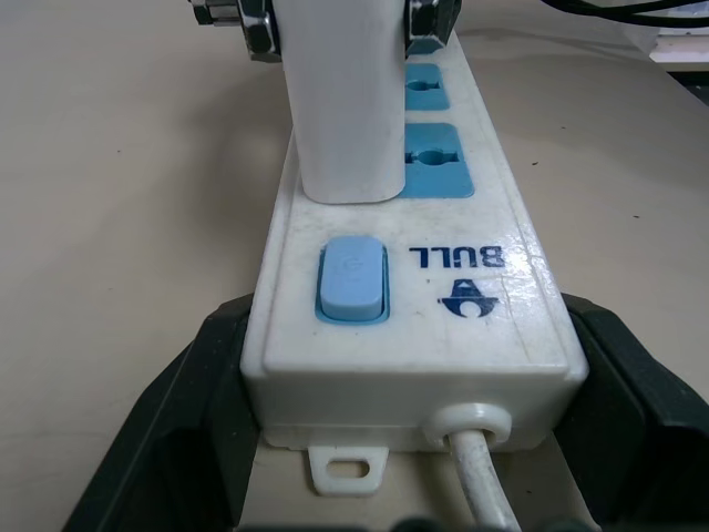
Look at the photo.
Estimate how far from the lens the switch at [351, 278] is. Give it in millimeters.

Roughly 78 mm

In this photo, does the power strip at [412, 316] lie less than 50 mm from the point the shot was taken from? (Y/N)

N

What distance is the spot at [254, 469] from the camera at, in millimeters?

Roughly 88 mm

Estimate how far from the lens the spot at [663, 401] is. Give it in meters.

Roughly 0.060 m

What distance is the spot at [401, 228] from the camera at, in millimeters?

Roughly 89 mm

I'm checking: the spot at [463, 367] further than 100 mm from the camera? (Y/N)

N

